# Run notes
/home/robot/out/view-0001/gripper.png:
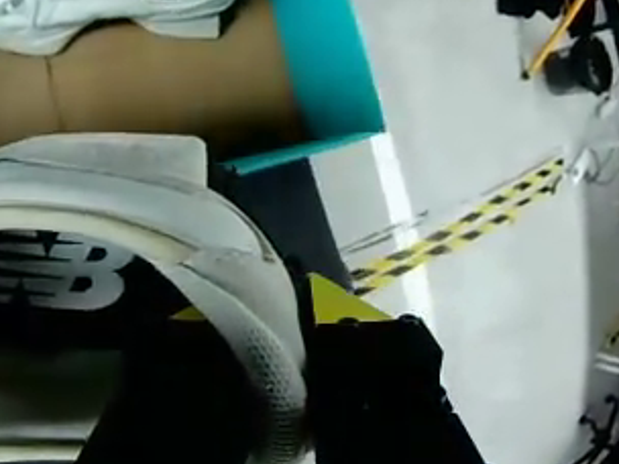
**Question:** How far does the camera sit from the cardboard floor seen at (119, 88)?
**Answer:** 380 millimetres

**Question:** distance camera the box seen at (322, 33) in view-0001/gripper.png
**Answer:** 358 millimetres

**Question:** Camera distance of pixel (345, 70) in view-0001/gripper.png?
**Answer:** 351 millimetres

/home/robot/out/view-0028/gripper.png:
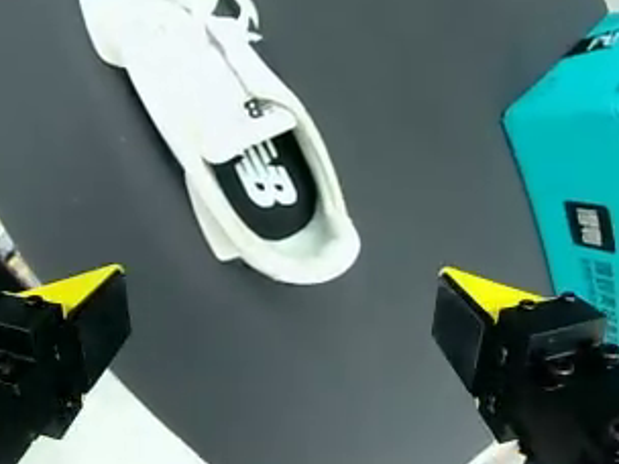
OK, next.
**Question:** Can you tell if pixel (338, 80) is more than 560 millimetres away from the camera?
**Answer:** No

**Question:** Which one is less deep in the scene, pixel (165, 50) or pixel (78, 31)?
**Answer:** Pixel (165, 50)

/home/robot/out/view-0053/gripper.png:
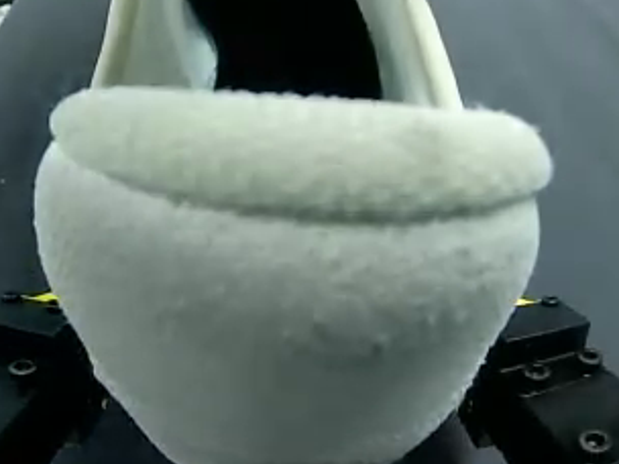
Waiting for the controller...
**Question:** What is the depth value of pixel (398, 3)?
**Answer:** 80 millimetres

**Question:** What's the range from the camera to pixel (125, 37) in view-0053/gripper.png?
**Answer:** 74 millimetres

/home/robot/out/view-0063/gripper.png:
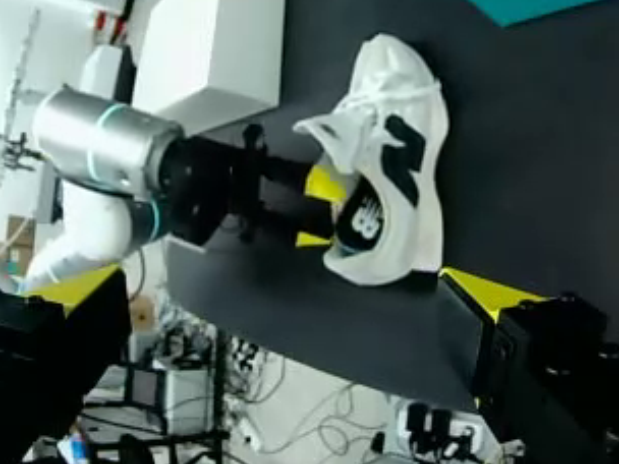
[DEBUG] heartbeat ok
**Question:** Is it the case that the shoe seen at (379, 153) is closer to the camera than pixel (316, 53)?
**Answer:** Yes

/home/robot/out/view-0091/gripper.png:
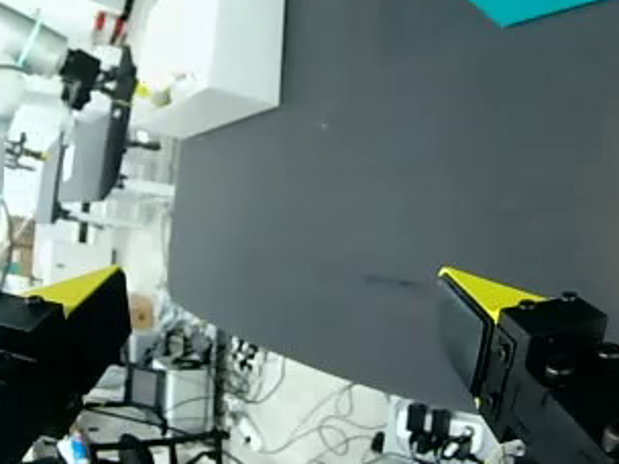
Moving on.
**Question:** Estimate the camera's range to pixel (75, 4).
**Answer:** 4013 millimetres

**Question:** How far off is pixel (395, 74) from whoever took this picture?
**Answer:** 515 millimetres

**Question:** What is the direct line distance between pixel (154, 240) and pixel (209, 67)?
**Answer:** 2646 millimetres

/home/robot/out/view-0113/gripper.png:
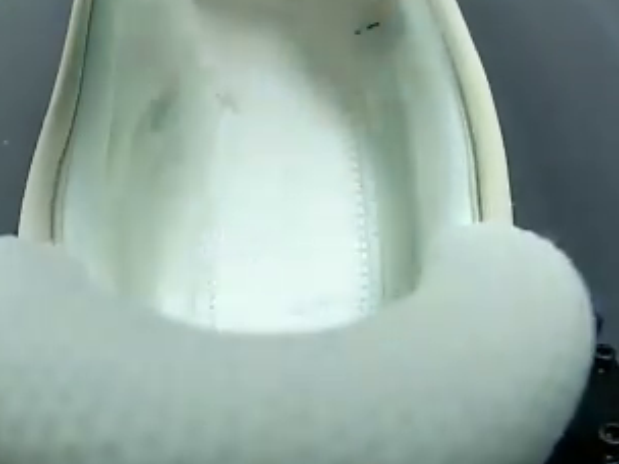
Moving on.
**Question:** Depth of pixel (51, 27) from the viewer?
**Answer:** 174 millimetres

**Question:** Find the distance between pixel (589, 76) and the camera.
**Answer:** 172 millimetres

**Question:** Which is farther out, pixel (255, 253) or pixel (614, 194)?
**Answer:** Pixel (614, 194)

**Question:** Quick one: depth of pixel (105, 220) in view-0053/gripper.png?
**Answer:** 46 millimetres

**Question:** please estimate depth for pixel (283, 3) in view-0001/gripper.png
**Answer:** 397 millimetres

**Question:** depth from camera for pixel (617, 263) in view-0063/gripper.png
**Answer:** 316 millimetres

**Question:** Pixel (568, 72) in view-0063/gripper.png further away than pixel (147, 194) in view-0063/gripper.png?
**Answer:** No

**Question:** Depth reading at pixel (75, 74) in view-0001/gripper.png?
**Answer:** 360 millimetres

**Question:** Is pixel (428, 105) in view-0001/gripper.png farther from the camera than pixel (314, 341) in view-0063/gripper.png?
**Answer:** Yes

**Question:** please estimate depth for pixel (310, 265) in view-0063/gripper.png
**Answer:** 619 millimetres

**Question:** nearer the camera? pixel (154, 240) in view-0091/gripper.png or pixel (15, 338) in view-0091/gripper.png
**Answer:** Pixel (15, 338) in view-0091/gripper.png

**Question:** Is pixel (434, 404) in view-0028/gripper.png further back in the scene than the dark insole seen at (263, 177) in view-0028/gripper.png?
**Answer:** Yes

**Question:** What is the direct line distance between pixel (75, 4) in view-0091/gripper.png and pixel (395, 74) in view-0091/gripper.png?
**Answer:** 5108 millimetres

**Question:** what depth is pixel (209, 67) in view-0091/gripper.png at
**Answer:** 604 millimetres

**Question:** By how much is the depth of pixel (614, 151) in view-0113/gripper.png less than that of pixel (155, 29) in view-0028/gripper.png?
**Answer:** 41 millimetres

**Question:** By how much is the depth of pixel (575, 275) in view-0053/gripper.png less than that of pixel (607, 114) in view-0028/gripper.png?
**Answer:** 123 millimetres

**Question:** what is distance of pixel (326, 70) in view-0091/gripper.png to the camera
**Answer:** 615 millimetres

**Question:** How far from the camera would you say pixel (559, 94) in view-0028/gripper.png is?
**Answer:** 337 millimetres

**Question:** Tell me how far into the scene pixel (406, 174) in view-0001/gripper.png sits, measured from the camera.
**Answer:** 1466 millimetres

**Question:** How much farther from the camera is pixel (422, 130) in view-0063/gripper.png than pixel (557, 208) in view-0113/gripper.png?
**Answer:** 296 millimetres

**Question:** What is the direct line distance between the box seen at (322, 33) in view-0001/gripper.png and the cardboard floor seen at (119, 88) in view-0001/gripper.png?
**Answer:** 209 millimetres

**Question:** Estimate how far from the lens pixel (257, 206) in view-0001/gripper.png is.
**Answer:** 463 millimetres

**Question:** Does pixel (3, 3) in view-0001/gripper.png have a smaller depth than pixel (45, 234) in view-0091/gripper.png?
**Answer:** Yes

